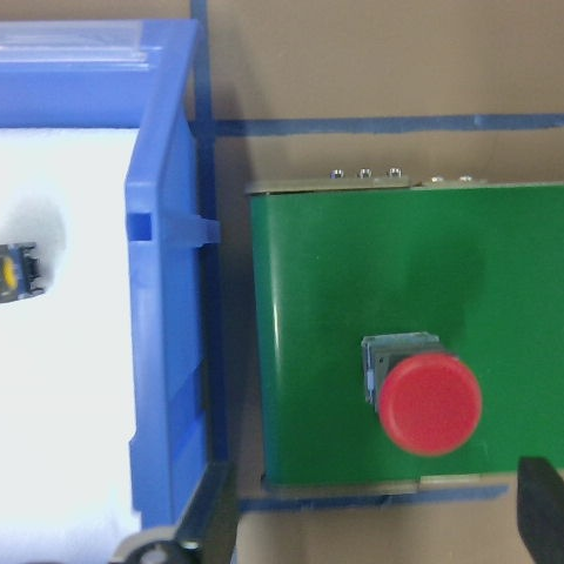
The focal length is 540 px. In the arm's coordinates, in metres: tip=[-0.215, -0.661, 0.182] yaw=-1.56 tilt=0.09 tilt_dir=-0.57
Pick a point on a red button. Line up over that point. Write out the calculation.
Red button: at (430, 396)
Spot straight below the gripper: (346, 391)
Offset right in the picture ≈ 0.027 m
Offset up in the picture ≈ 0.013 m
Picture right, in the arm's axes = (cos(yaw), sin(yaw)) = (cos(-1.56), sin(-1.56)) = (0.011, -1.000)
Picture up, in the arm's axes = (-sin(yaw), cos(yaw)) = (1.000, 0.011)
Move = offset right * picture right + offset up * picture up = 0.027 * (0.011, -1.000) + 0.013 * (1.000, 0.011) = (0.013, -0.027) m
Target = tip + move = (-0.215, -0.661) + (0.013, -0.027) = (-0.202, -0.688) m
Length of the move = sqrt(0.013^2 + (-0.027)^2) = 0.030 m
Lined up before moving (within 0.02 m)? 0.030 >= 0.02, so no
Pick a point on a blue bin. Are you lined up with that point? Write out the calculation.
Blue bin: at (58, 73)
Spot straight below the gripper: (346, 391)
Offset right in the picture ≈ -0.135 m
Offset up in the picture ≈ 0.156 m
Picture right, in the arm's axes = (cos(yaw), sin(yaw)) = (cos(-1.56), sin(-1.56)) = (0.011, -1.000)
Picture up, in the arm's axes = (-sin(yaw), cos(yaw)) = (1.000, 0.011)
Move = offset right * picture right + offset up * picture up = -0.135 * (0.011, -1.000) + 0.156 * (1.000, 0.011) = (0.155, 0.137) m
Target = tip + move = (-0.215, -0.661) + (0.155, 0.137) = (-0.060, -0.524) m
Length of the move = sqrt(0.155^2 + 0.137^2) = 0.207 m
Lined up (within 0.02 m)? 0.207 >= 0.02, so no
